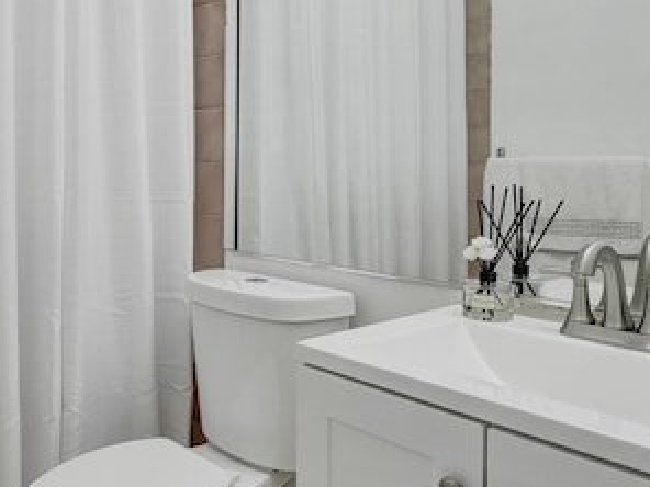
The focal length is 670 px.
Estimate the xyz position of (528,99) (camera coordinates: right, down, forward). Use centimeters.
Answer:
(36, -27, 131)

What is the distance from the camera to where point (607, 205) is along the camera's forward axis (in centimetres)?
125

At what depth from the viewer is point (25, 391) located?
1588 millimetres

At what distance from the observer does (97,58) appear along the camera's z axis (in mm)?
1605

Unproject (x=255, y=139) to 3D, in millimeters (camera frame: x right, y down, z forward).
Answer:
(-191, -282, 1780)

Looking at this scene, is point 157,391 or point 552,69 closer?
point 552,69

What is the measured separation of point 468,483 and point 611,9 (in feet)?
2.66

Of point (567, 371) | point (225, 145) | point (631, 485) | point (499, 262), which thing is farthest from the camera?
point (225, 145)

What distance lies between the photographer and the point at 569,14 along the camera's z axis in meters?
1.25

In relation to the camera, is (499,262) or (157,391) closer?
(499,262)

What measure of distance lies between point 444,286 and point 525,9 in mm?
545

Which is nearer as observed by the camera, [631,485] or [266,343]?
[631,485]

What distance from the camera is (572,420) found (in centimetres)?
85

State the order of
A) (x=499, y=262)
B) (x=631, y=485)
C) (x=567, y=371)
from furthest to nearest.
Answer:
(x=499, y=262), (x=567, y=371), (x=631, y=485)

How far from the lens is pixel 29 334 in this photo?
5.19 ft

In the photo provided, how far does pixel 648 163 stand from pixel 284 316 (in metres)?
0.71

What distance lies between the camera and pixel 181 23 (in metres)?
1.76

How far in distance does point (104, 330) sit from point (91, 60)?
71 cm

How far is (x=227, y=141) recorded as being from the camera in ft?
6.01

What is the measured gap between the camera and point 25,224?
1.55m

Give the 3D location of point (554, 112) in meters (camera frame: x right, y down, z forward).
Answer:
(0.40, -0.24, 1.29)

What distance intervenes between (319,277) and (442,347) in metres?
0.51

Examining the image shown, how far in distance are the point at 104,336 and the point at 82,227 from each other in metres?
0.31
